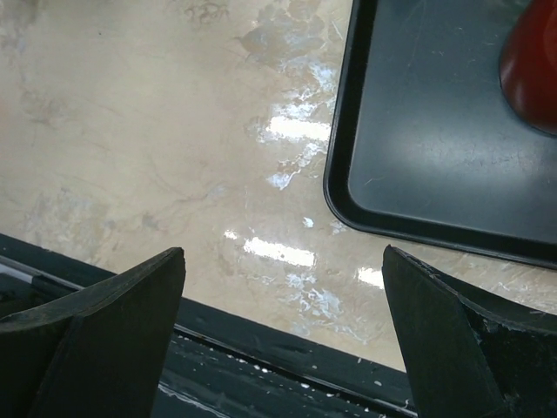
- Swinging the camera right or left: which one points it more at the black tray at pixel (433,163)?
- right
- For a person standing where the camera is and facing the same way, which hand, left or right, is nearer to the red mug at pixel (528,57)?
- right
